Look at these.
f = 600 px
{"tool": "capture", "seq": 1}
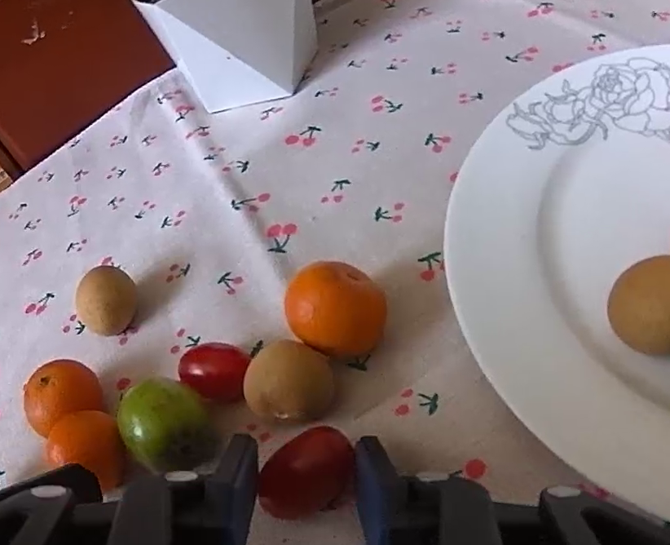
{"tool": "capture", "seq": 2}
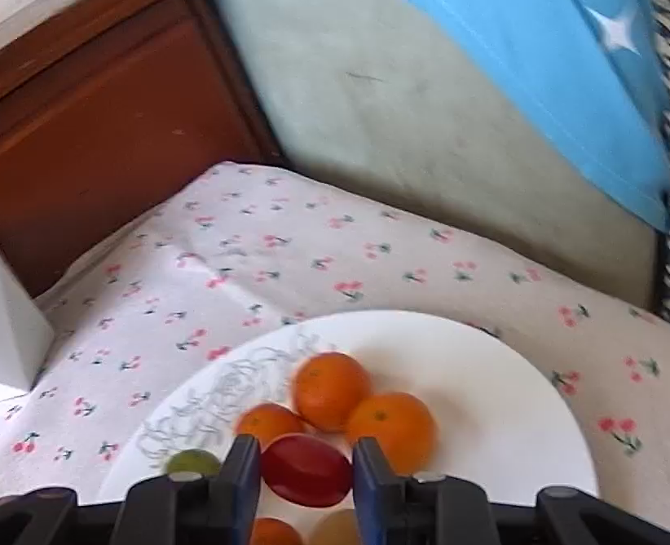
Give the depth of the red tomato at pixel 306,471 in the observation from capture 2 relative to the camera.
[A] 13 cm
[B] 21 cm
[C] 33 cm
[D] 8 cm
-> [A] 13 cm
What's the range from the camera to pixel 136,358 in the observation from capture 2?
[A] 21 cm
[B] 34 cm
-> [B] 34 cm
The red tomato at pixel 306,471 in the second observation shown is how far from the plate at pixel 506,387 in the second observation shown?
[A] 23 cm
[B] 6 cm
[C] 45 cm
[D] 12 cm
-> [D] 12 cm
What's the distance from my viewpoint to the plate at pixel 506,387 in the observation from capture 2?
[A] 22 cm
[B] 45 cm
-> [A] 22 cm
